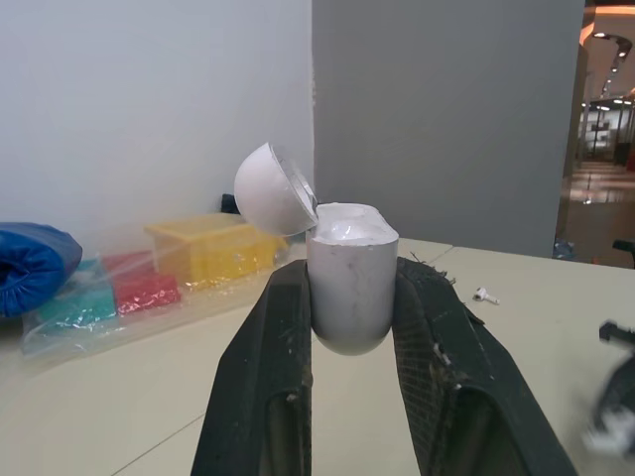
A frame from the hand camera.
The spot at pixel (437, 381) is at a depth of 62 mm.
Comparing how far the spot at pixel (229, 270) and the spot at pixel (374, 225) are from the camera, the nearer is the spot at pixel (374, 225).
From the viewpoint, the spot at pixel (309, 146) is farther than the spot at pixel (414, 321) by approximately 860 mm.
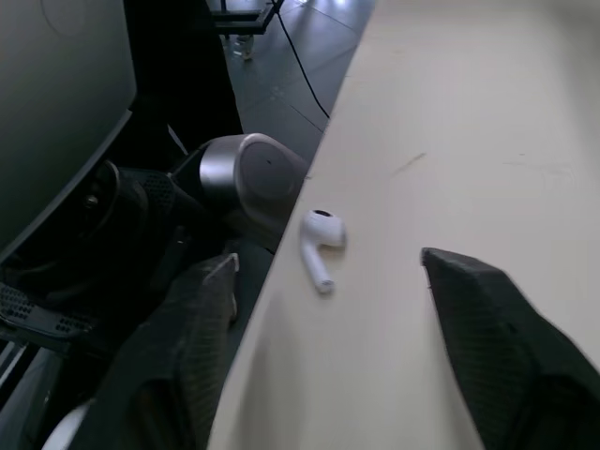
The spot at pixel (342, 263) is at a depth of 143 mm.
Comparing how far the spot at pixel (350, 216) and the spot at pixel (205, 285) are from the camera, the nearer is the spot at pixel (205, 285).
From the viewpoint, the spot at pixel (379, 35) is farther than the spot at pixel (294, 236) by approximately 91 mm.
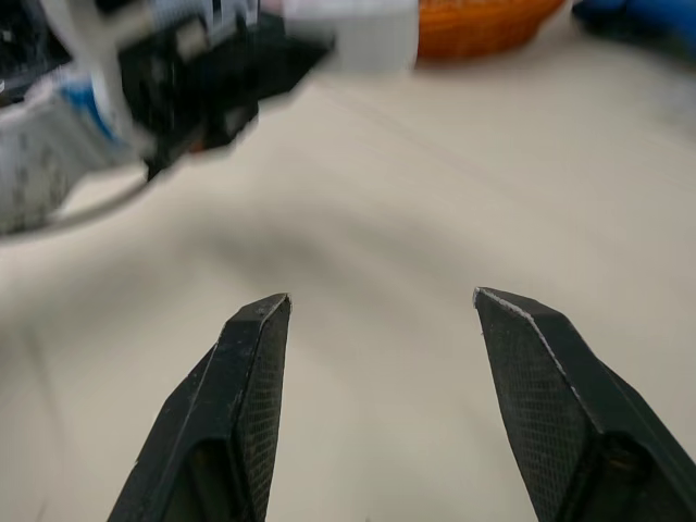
The spot at pixel (226, 53) is at a depth of 184 mm.
Comparing how far the spot at pixel (259, 106) and the spot at pixel (578, 454) are from the camera, the nearer is the spot at pixel (578, 454).
From the viewpoint, the spot at pixel (66, 29) is farther than the spot at pixel (578, 420) by approximately 106 mm.
